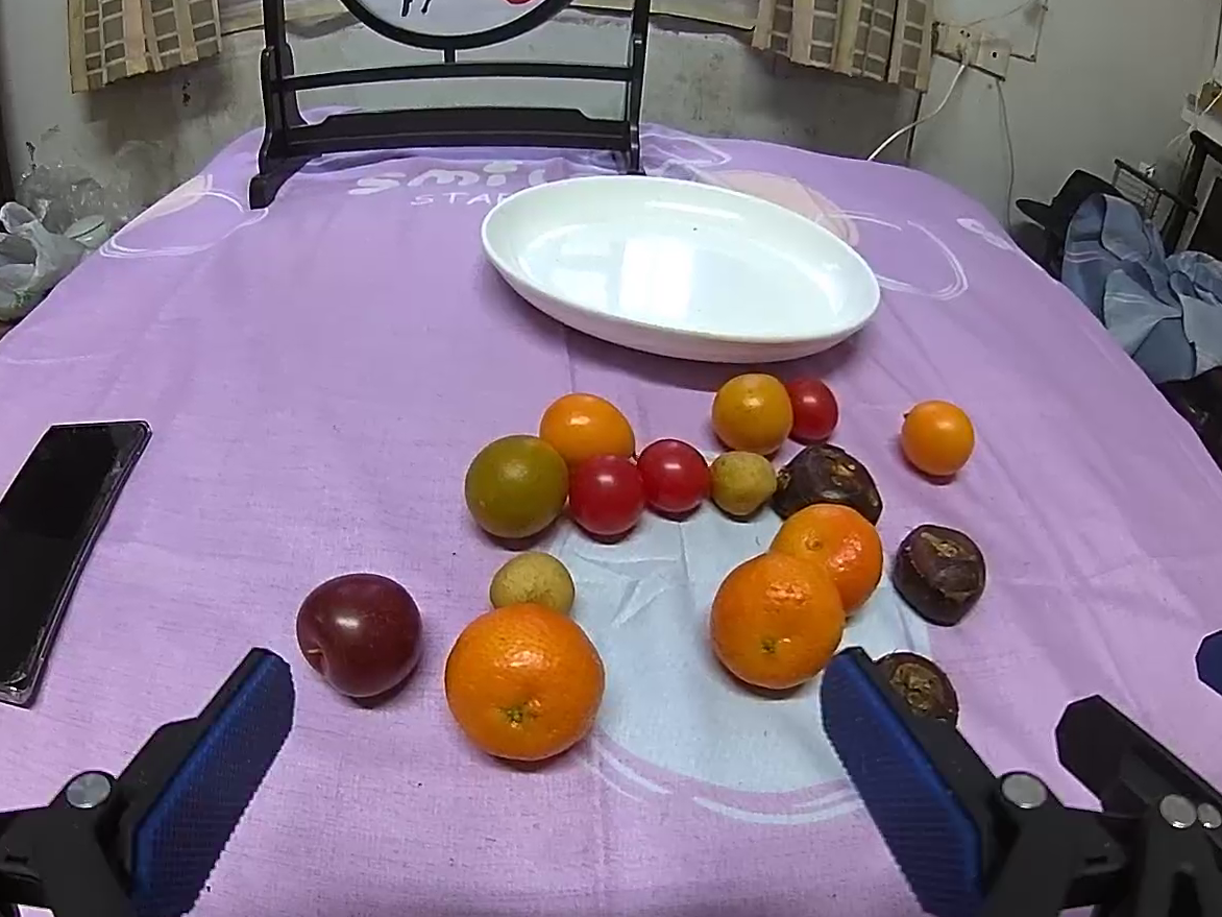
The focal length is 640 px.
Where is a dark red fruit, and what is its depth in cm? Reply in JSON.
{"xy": [358, 626], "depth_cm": 17.9}
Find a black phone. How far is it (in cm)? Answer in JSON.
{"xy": [63, 517], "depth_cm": 22.9}
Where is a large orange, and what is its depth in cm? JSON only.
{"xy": [526, 677], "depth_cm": 16.2}
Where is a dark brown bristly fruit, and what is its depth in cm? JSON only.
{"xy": [937, 564], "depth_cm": 21.7}
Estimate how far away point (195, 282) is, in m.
0.38
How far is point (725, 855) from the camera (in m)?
0.16
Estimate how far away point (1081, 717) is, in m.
0.10
